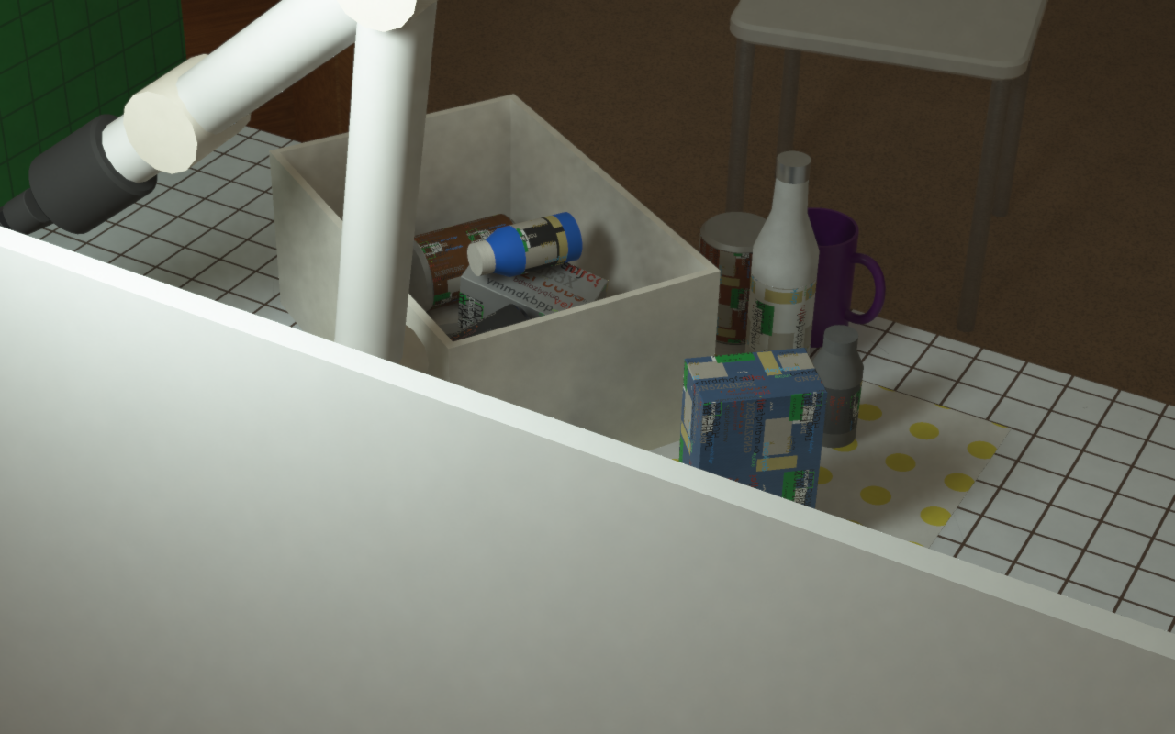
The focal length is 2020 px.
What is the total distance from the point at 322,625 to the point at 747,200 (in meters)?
2.17

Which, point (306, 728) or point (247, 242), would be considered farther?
point (247, 242)

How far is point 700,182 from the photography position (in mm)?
3526

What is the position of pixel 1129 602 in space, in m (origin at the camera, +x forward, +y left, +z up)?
(1.649, -0.442, -0.192)

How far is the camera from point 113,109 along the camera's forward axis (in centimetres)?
223.1

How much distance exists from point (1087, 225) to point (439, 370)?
2.03 metres

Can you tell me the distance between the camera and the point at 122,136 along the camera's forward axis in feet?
5.31

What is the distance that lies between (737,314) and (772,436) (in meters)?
0.33

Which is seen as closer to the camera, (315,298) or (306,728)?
(306,728)

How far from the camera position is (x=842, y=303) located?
6.348ft

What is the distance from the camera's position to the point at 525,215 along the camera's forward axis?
2.04 m

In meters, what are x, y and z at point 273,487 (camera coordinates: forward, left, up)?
(1.363, 0.212, -0.081)

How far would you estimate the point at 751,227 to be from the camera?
192.1 cm

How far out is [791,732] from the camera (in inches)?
48.39

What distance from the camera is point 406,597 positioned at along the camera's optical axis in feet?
4.43

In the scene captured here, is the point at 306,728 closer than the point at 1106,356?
Yes

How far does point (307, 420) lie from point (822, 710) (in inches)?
14.91

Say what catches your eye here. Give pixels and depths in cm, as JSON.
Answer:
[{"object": "box", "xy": [755, 420], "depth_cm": 160.3}]
